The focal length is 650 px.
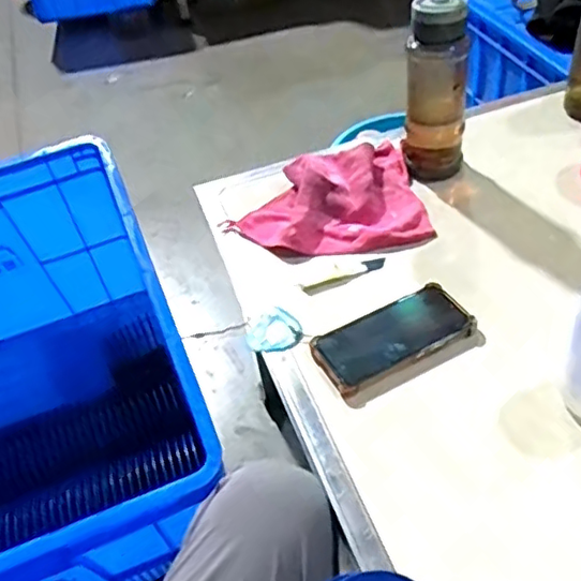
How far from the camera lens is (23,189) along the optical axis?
3.316 ft

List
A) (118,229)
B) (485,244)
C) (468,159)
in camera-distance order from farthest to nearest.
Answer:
1. (118,229)
2. (468,159)
3. (485,244)

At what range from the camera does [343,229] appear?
795 millimetres

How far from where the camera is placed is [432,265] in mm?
748

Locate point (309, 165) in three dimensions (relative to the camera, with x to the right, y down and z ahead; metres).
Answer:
(0.024, -0.163, 0.841)

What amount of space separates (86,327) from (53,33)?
176.1 centimetres

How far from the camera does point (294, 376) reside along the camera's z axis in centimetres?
65.5

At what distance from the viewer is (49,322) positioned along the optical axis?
1271 mm

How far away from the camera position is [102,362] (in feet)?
4.222

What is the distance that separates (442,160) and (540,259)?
0.195m

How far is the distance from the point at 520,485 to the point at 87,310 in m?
0.955

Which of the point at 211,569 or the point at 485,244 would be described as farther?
the point at 485,244

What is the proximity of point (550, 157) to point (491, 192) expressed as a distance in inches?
5.44

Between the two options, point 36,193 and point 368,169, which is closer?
point 368,169

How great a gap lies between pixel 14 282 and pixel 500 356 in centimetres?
87.9

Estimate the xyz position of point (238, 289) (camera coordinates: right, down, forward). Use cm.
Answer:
(-6.2, -0.1, 77.2)

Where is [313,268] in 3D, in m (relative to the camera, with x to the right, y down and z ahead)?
(0.027, -0.026, 0.766)

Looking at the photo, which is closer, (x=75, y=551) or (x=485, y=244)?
(x=75, y=551)

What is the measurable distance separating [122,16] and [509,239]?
2.354 m

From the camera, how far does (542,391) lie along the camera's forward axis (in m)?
0.605

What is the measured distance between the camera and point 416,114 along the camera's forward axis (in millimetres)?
816

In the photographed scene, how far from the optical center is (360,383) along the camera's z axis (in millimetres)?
635

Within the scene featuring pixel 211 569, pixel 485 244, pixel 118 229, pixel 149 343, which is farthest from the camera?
pixel 149 343
